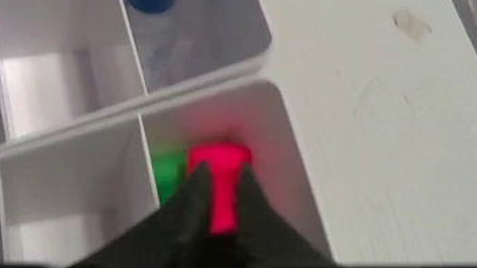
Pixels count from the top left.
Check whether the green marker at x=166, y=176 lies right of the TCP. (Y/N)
N
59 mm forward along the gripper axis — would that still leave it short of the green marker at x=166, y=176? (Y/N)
N
